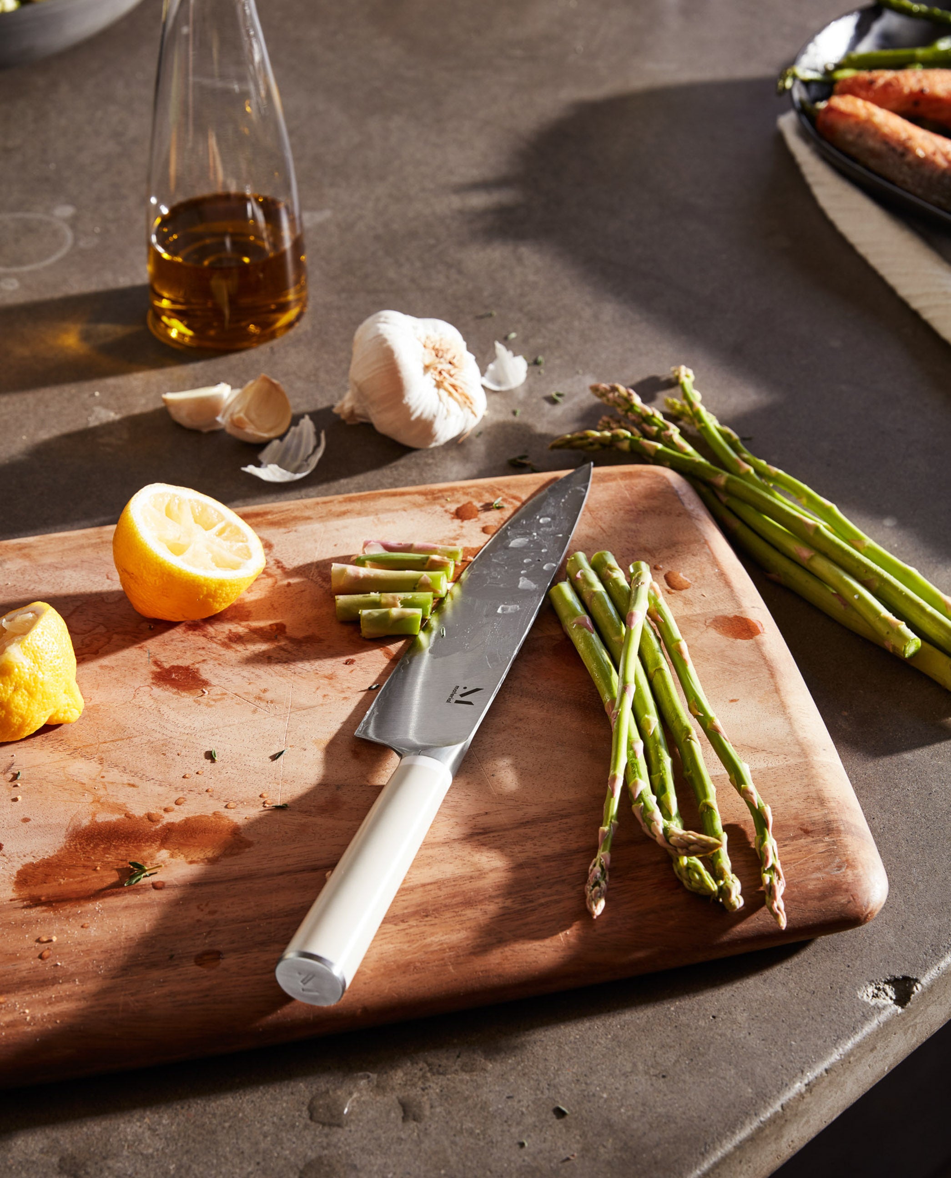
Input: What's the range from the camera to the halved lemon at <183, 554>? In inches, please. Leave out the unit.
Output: 26.3
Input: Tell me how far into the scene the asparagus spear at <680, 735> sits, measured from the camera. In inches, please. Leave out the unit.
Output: 24.5
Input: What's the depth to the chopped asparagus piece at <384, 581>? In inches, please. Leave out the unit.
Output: 27.1
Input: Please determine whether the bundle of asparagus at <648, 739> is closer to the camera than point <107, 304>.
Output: yes
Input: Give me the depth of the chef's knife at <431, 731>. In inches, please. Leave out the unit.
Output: 24.4
